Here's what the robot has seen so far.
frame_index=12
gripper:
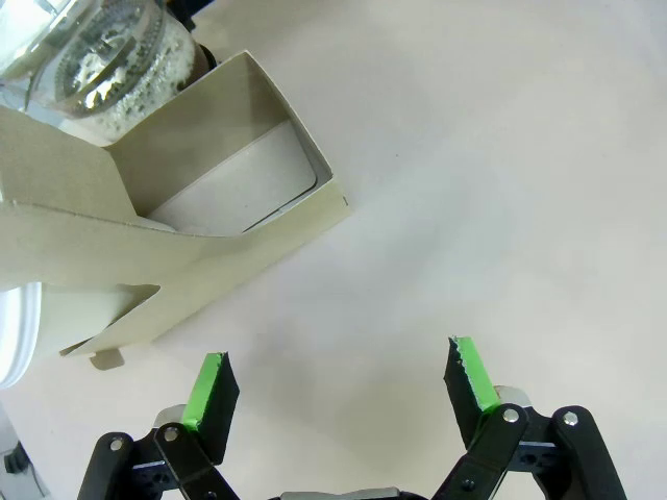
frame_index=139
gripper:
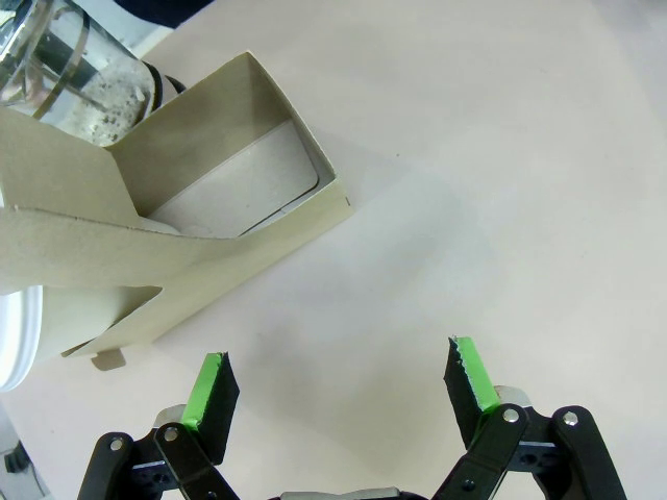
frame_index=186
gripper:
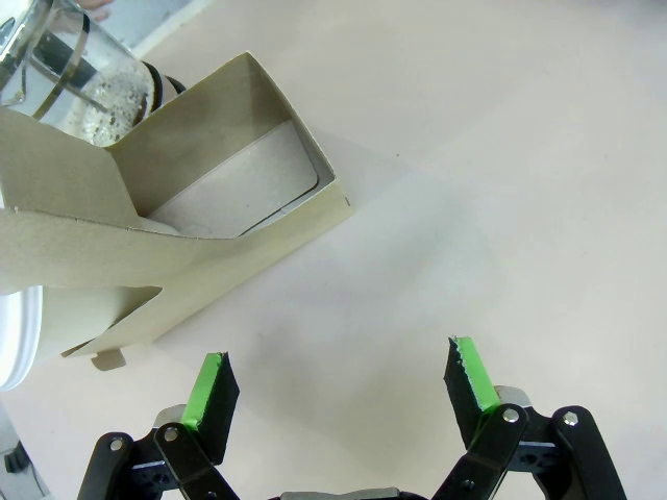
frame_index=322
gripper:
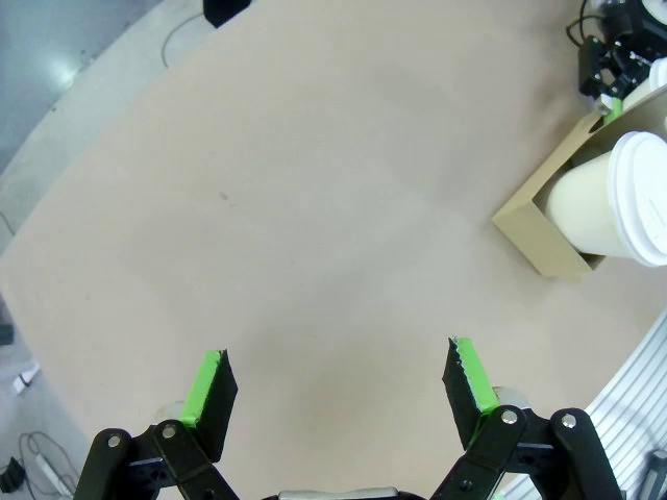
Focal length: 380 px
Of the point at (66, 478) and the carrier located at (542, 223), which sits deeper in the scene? the point at (66, 478)
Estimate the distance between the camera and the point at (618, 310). 13.6 inches
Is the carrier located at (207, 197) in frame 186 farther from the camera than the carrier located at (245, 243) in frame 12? yes
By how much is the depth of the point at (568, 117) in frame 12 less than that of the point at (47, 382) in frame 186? 1.6 inches
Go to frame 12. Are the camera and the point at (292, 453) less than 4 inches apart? no
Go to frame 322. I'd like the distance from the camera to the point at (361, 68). 14.4 inches
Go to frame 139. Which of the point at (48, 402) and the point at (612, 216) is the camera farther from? the point at (48, 402)
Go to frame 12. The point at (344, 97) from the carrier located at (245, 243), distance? 5.3 inches
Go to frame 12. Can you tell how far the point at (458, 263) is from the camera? 9.1 inches
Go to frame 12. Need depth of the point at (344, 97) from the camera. 9.9 inches
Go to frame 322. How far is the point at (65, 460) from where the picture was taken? 48.2 inches
